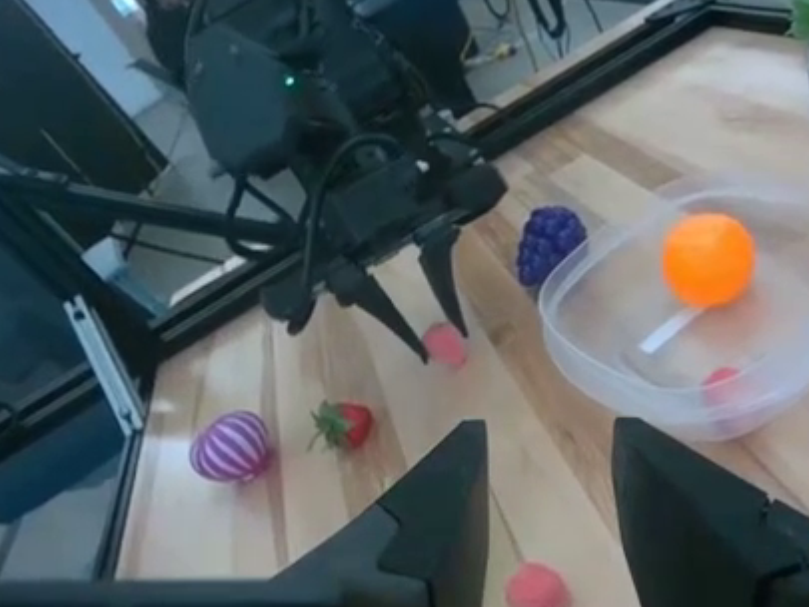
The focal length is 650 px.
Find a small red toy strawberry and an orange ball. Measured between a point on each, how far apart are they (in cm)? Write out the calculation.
Small red toy strawberry: pixel (342, 418), depth ≈ 44.2 cm
Orange ball: pixel (708, 240), depth ≈ 36.7 cm
Gap in the image plane ≈ 25.0 cm
Depth gap = 44.2 − 36.7 = 7.5 cm
Distance = √(gap in the image plane² + depth gap²) = √(25.0² + 7.5²) = 26.1 cm
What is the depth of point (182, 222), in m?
0.64
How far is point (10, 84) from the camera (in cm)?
372.9
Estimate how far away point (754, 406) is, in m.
0.28
